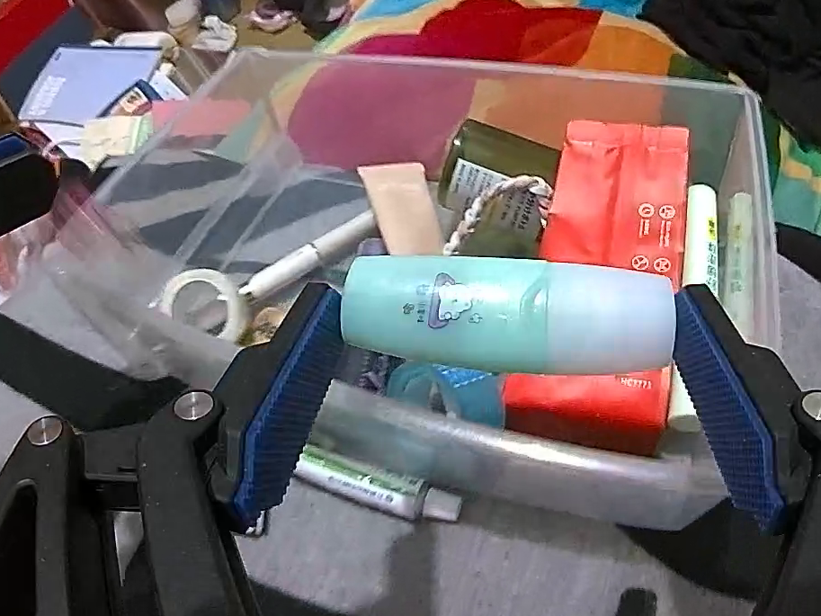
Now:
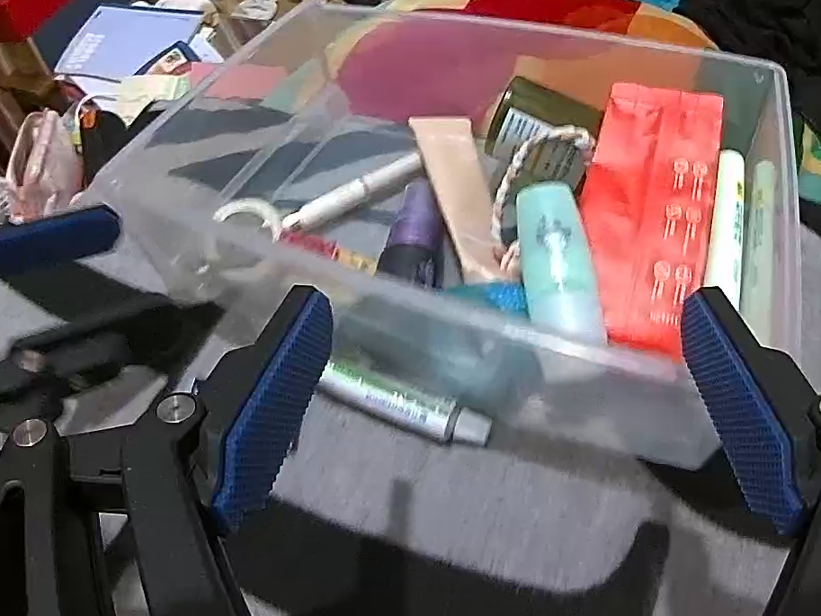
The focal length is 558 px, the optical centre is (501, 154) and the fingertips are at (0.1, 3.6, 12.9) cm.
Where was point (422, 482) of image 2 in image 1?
[396, 560]
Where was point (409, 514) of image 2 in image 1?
[386, 592]
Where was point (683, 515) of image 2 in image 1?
[668, 580]
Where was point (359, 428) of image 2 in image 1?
[327, 508]
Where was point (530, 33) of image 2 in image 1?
[477, 71]
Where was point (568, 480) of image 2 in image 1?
[546, 552]
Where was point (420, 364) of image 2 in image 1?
[385, 441]
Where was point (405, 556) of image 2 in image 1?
out of view
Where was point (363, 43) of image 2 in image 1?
[309, 88]
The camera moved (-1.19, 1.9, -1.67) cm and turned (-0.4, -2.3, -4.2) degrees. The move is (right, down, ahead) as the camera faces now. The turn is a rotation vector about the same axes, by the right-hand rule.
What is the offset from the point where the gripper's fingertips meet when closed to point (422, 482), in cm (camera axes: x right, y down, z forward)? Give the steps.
Match in image 1: (396, 560)
Lens distortion: too large to triangulate
Depth by eye ≈ 16.6 cm
Right of the camera ≈ -2.7 cm
Down from the camera ≈ 11.3 cm
From the fingertips = (right, down, depth) - fingertips = (-2.7, 11.3, 16.6) - (0.1, 3.6, 12.9) = (-2.8, 7.7, 3.7) cm
Would the fingertips close on that exact spot? no
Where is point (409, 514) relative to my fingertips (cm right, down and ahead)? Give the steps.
Match in image 1: (386, 592)
Lens distortion: too large to triangulate
Depth by eye ≈ 15.7 cm
Right of the camera ≈ -3.1 cm
Down from the camera ≈ 12.1 cm
From the fingertips = (right, down, depth) - fingertips = (-3.1, 12.1, 15.7) - (0.1, 3.6, 12.9) = (-3.2, 8.5, 2.8) cm
Would the fingertips close on that exact spot? no
